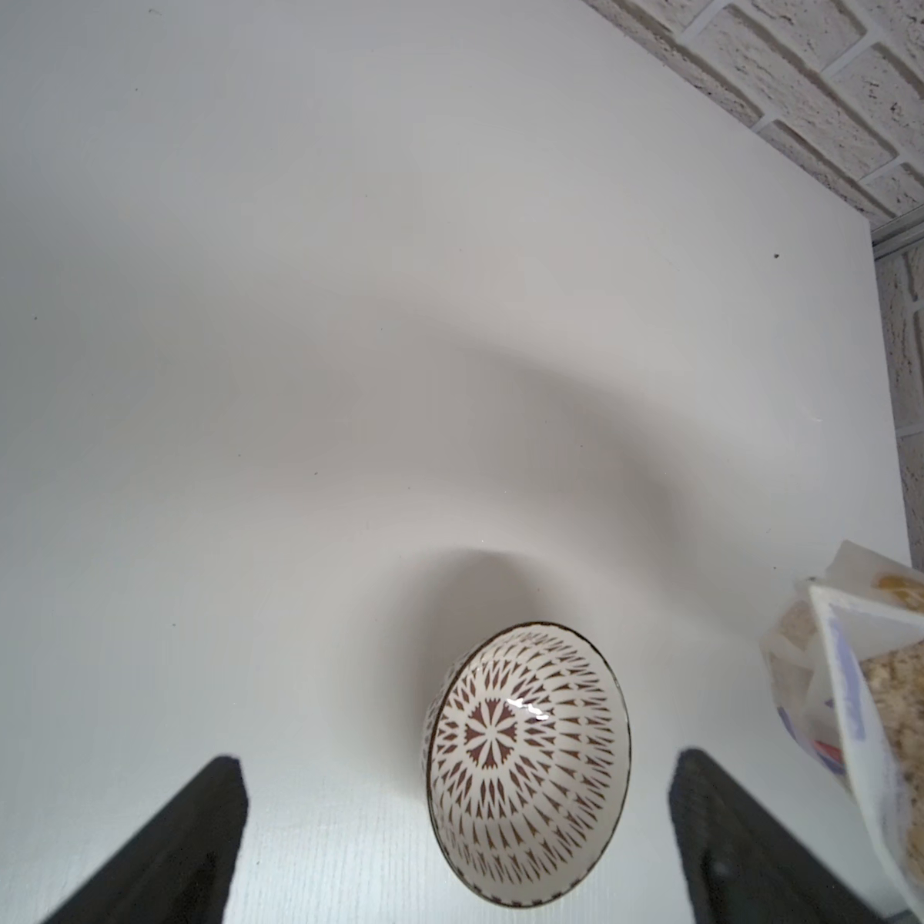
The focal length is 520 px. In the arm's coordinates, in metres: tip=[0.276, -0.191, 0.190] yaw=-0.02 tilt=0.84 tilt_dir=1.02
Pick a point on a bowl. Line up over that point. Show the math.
Bowl: at (529, 717)
Going straight down, the gripper lands at: (284, 665)
Error right in the picture ≈ 0.123 m
Error up in the picture ≈ -0.031 m
Picture right, in the arm's axes = (cos(yaw), sin(yaw)) = (cos(-0.02), sin(-0.02)) = (1.000, -0.020)
Picture up, in the arm's axes = (-sin(yaw), cos(yaw)) = (0.020, 1.000)
Move = error right · picture right + error up · picture up = 0.123 · (1.000, -0.020) + (-0.031) · (0.020, 1.000) = (0.122, -0.033) m
New position = tip + move = (0.276, -0.191) + (0.122, -0.033) = (0.398, -0.224) m
Distance to move = √(0.122² + (-0.033)²) = 0.126 m
Lined up before moving (within 0.02 m)? 0.126 ≥ 0.02, so no
